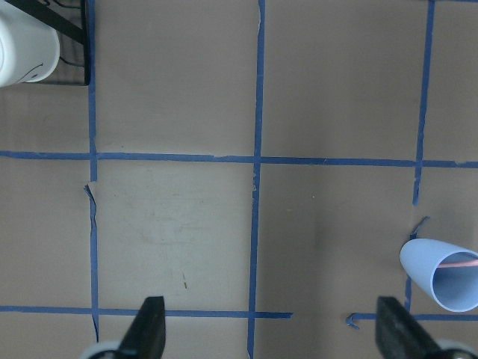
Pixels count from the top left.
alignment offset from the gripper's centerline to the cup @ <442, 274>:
right by 27.6 centimetres / down by 11.6 centimetres
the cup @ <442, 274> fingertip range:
44.5 centimetres
